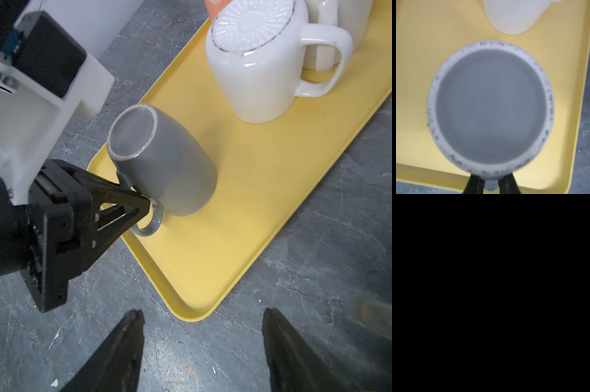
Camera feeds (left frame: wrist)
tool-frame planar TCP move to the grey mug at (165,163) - left: 3.0 centimetres, up: 2.6 centimetres
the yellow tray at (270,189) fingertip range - 16.2 centimetres
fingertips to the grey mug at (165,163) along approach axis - 11.8 centimetres
